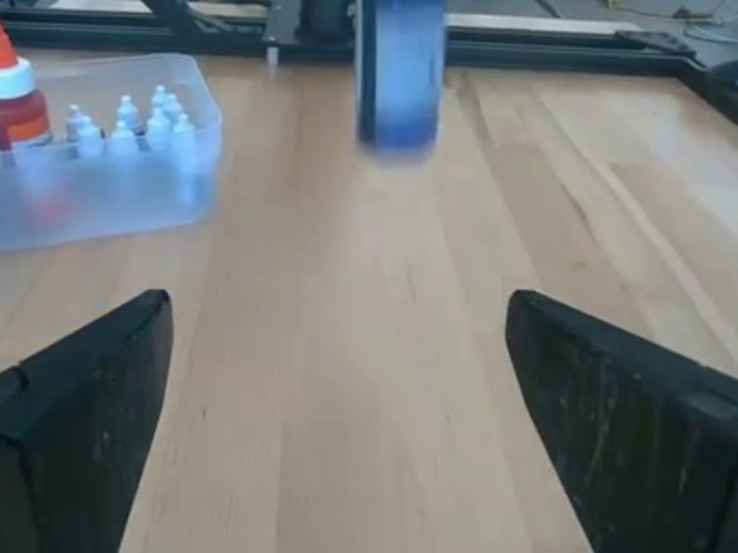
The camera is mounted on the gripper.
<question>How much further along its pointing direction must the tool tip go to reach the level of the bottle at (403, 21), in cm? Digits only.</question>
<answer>13.3</answer>
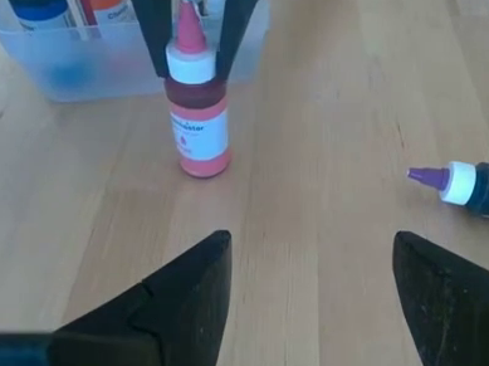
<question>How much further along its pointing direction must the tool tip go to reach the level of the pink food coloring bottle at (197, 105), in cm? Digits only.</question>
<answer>13.5</answer>
